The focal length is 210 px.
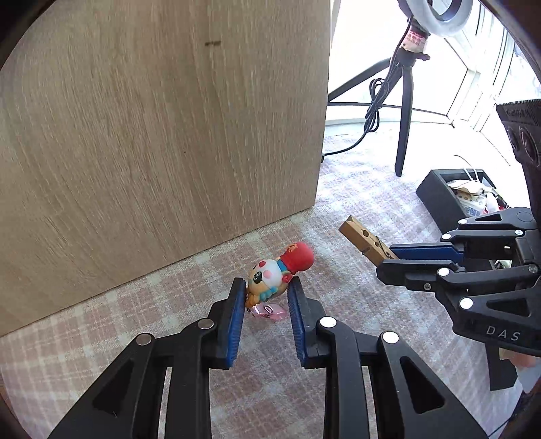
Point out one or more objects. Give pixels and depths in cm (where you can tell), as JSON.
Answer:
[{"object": "clear pink tag", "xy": [270, 310]}, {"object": "clothespin", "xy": [365, 241], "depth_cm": 10.9}, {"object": "upright wooden board", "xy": [152, 135], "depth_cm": 8.3}]

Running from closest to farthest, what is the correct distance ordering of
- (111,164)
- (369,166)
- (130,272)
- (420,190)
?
(111,164)
(130,272)
(420,190)
(369,166)

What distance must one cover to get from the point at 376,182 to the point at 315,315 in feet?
0.703

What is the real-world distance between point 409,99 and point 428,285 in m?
0.218

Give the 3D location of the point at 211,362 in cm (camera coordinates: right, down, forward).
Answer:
(-2.0, 4.7, 6.1)

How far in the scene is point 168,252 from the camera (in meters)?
0.139

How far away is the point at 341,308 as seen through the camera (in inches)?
5.84

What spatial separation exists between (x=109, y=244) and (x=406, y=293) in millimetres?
243

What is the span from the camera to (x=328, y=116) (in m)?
0.289

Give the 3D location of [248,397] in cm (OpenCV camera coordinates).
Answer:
(-1.3, 11.6, 10.8)

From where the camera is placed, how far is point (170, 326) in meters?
0.130

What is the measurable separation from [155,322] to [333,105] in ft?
1.273

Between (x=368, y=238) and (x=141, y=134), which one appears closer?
(x=141, y=134)

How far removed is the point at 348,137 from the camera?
11.09 inches

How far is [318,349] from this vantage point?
0.209 feet

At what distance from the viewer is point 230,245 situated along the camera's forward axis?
0.169m

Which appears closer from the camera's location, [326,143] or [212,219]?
[212,219]

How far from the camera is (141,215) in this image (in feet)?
0.356
